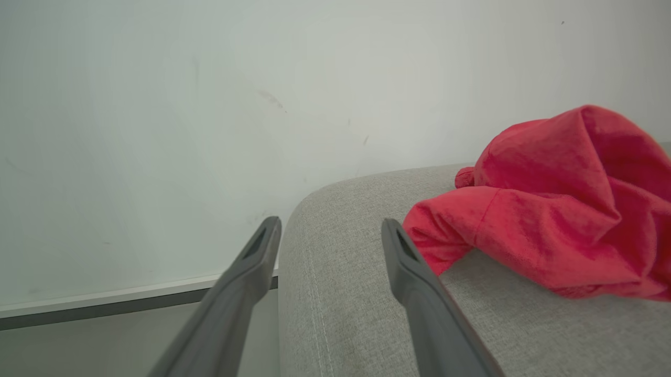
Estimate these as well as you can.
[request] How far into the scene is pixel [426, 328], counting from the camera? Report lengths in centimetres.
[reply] about 6.6 centimetres
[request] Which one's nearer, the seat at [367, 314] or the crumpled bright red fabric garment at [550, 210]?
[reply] the crumpled bright red fabric garment
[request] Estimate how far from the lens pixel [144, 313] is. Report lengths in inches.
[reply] about 22.1 inches
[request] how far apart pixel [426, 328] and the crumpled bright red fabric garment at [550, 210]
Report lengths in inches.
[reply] about 4.7 inches
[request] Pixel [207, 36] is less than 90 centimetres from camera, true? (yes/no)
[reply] yes
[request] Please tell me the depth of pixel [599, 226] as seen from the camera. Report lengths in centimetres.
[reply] about 12.1 centimetres
